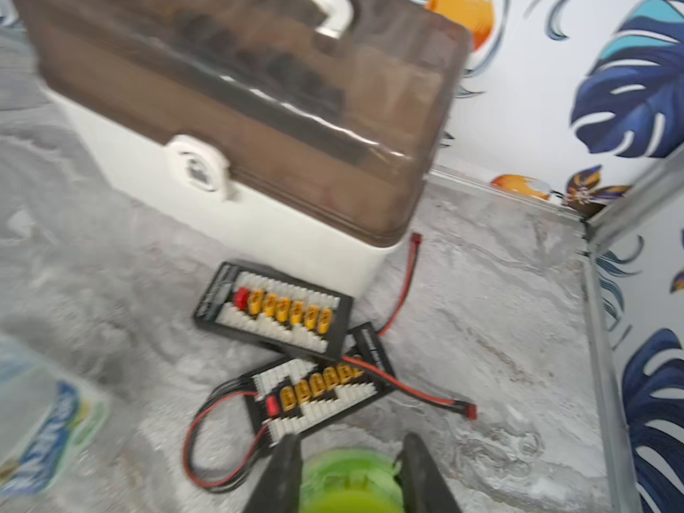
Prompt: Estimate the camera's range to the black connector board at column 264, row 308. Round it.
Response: Somewhere near 34 cm.

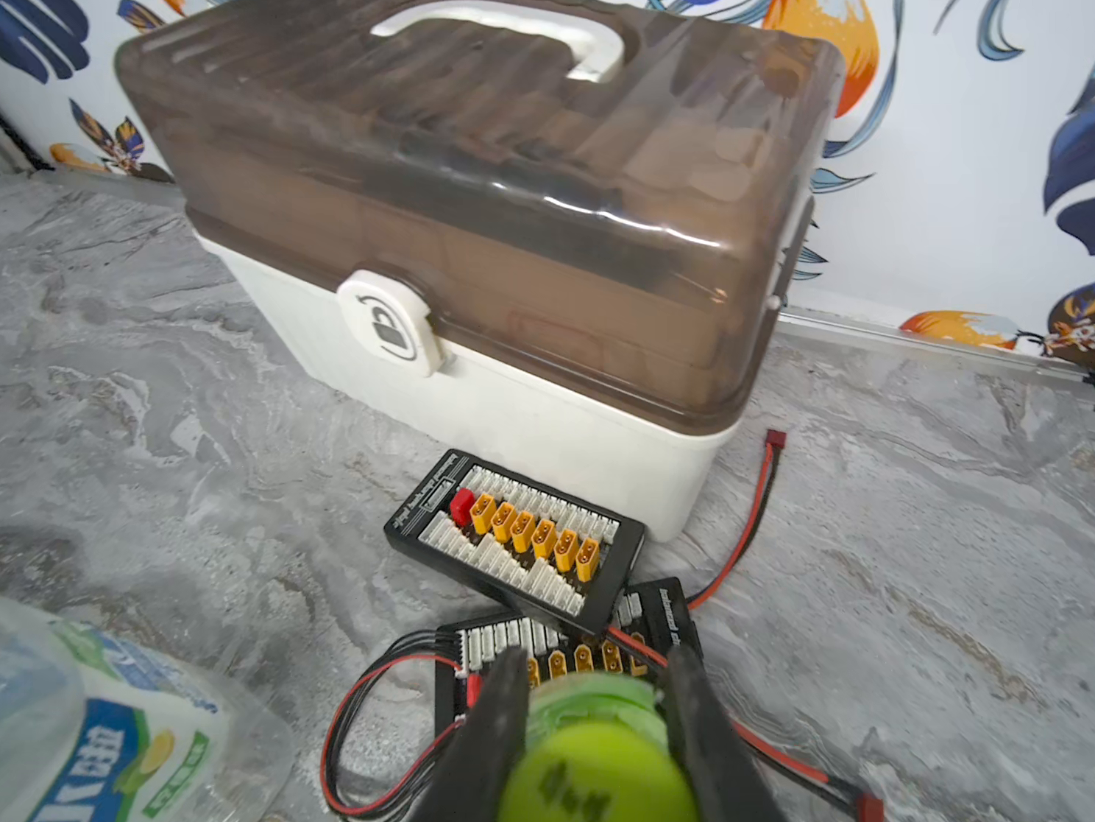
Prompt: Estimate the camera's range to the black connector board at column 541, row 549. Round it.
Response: Somewhere near 28 cm.

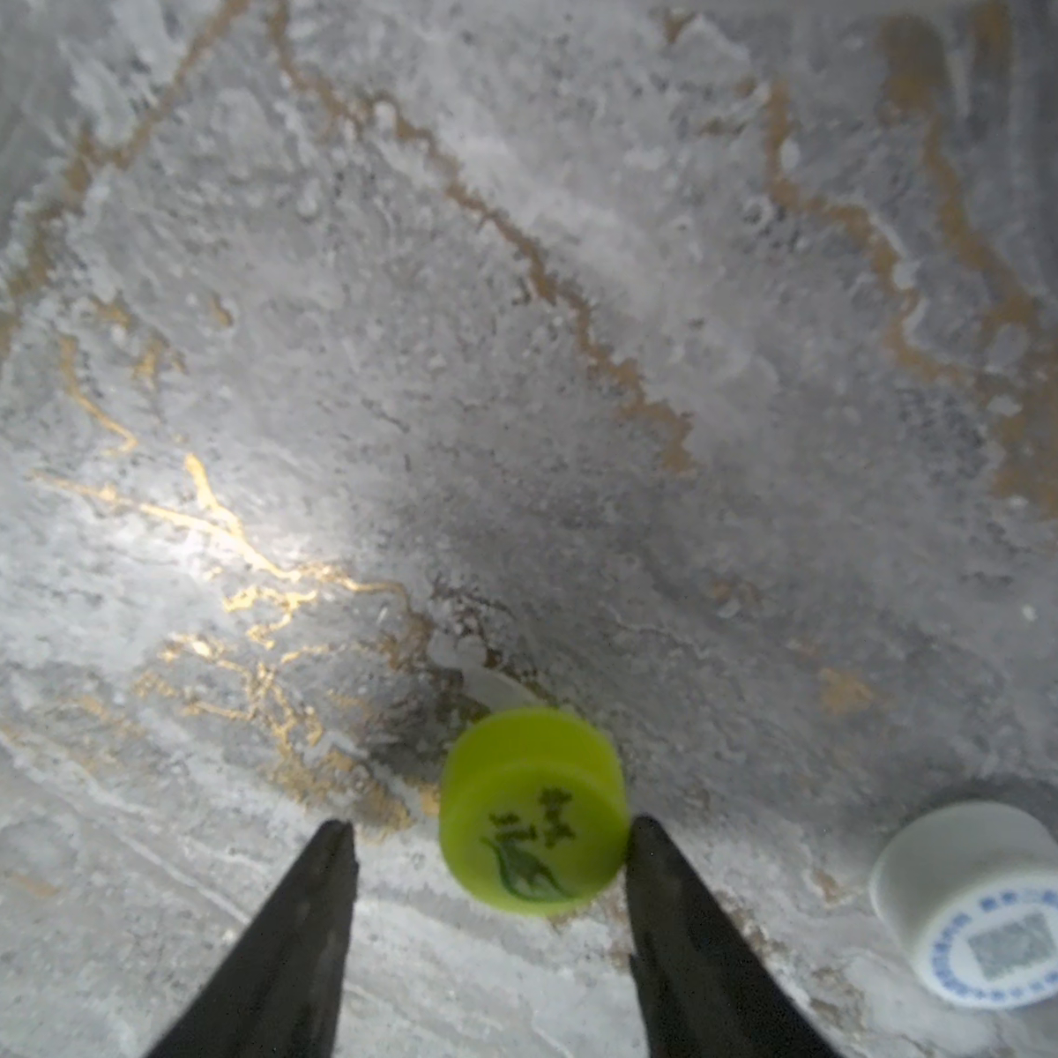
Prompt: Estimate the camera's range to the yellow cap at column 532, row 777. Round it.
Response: Somewhere near 8 cm.

